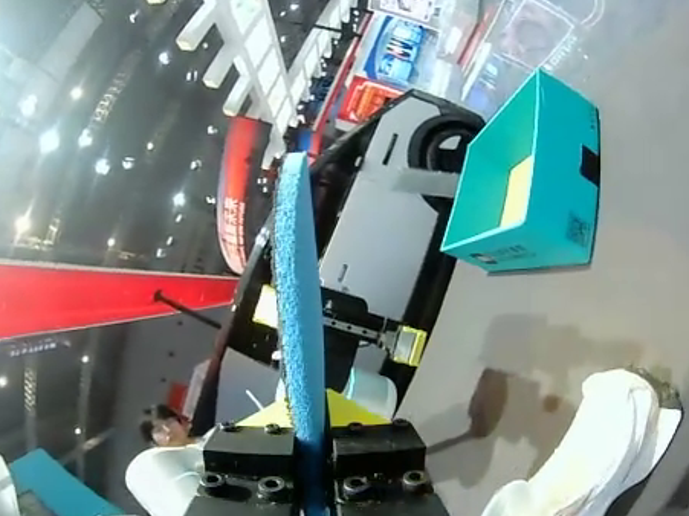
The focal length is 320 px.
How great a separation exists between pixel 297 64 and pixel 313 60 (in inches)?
17.59

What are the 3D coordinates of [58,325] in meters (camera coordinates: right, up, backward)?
(-4.831, -1.100, -3.836)

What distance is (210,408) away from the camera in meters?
2.656

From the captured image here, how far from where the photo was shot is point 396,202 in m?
2.775

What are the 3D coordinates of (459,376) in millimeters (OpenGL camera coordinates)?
(270, -269, -684)

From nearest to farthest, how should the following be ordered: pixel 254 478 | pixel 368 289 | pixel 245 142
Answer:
pixel 254 478
pixel 368 289
pixel 245 142

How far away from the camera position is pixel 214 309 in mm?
6748

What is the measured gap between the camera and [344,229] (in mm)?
2720

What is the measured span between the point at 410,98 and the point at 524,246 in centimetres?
289.8

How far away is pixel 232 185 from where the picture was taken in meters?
6.342

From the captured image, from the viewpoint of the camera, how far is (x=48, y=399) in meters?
3.769

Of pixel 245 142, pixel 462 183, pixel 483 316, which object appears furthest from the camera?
pixel 245 142

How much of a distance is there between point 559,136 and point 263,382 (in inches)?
108.77

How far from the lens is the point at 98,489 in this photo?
430.5 cm

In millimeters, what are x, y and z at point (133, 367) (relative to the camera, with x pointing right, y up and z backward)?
(-4367, -2256, -5448)

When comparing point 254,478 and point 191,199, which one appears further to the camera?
point 191,199

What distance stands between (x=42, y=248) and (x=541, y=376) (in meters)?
5.998

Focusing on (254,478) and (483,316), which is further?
(483,316)

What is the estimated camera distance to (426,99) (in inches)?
114.18

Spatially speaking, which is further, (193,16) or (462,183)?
(193,16)

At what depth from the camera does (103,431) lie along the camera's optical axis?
16.210ft

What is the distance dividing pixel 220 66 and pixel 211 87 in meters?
0.501

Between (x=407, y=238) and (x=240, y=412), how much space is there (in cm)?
216.1
